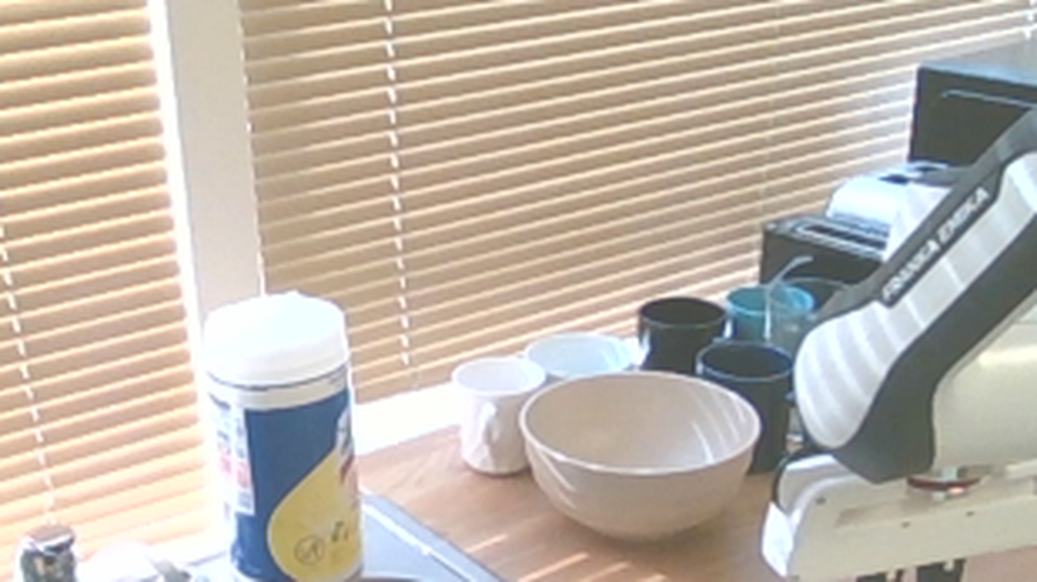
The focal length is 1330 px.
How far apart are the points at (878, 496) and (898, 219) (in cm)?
17.1
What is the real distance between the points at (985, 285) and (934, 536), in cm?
30.7
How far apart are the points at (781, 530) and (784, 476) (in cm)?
3.5
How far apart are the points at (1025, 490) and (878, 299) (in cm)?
27.8
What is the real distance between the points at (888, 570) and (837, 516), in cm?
6.6
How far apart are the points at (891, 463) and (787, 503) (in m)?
0.16
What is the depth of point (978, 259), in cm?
56.9
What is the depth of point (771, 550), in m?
0.82
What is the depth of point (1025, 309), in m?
0.57
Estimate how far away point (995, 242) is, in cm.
55.9
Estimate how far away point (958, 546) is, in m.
0.83
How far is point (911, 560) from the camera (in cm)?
83.1
